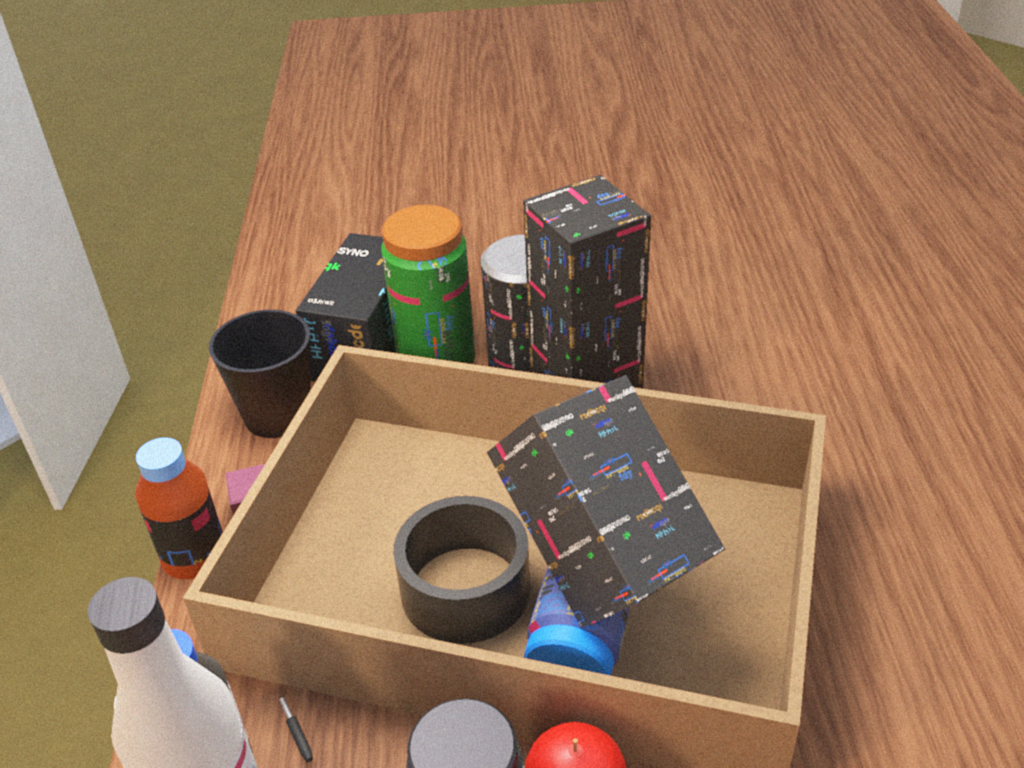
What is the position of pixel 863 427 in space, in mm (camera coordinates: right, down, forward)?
(285, 35, 889)

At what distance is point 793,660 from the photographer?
637 mm

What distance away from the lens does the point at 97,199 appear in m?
2.736

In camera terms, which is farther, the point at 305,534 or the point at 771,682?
the point at 305,534

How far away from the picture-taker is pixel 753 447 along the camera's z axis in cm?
82.2

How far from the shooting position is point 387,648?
0.665m

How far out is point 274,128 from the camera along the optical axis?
4.349 feet

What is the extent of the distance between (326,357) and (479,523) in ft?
0.780

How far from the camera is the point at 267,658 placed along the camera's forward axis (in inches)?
28.00

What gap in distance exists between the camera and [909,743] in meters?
0.676

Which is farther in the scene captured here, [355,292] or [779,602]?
[355,292]

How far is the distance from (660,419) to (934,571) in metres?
0.221

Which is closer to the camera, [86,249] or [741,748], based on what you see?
[741,748]

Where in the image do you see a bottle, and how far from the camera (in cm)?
(176, 508), 75.2 cm

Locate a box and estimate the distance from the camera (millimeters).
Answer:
(604, 500), 644 millimeters

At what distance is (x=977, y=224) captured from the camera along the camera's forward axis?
1.105 metres

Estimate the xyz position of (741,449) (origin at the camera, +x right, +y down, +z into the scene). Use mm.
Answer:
(173, 49, 826)

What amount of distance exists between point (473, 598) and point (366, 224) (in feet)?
1.814

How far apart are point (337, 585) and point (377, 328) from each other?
0.235m
